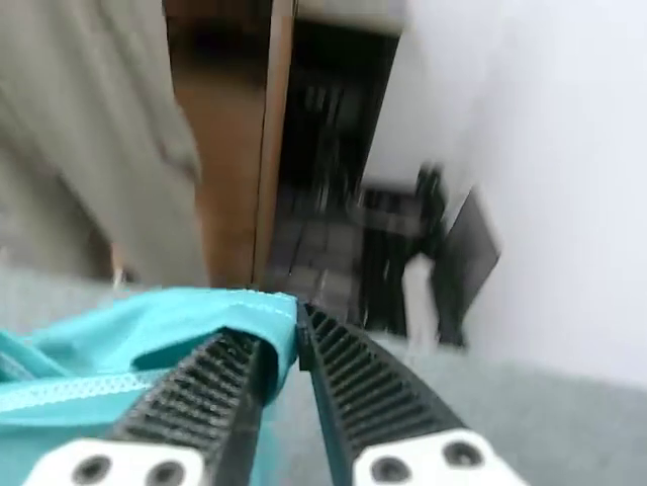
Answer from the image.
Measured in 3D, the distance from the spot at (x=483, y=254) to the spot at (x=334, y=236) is 19.5 inches.
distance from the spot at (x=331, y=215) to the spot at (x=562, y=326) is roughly 32.6 inches
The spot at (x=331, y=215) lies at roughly 58.5 inches from the camera.
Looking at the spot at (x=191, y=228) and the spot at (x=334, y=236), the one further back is the spot at (x=334, y=236).
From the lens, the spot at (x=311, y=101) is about 54.4 inches away.
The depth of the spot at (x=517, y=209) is 38.1 inches.
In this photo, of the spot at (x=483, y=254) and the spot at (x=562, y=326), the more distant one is the spot at (x=483, y=254).
